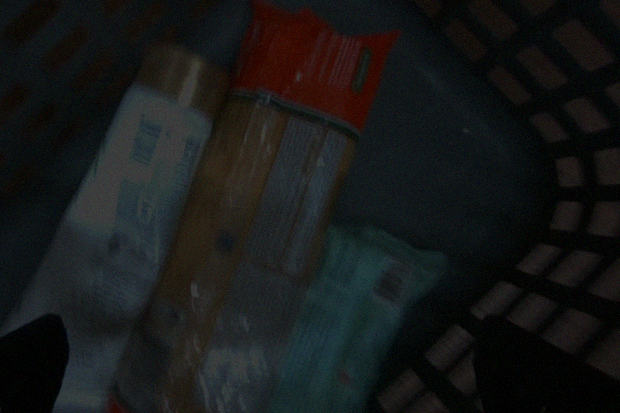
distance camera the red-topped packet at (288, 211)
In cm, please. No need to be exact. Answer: 20cm.
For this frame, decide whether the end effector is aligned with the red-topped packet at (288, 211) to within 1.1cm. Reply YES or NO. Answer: NO.
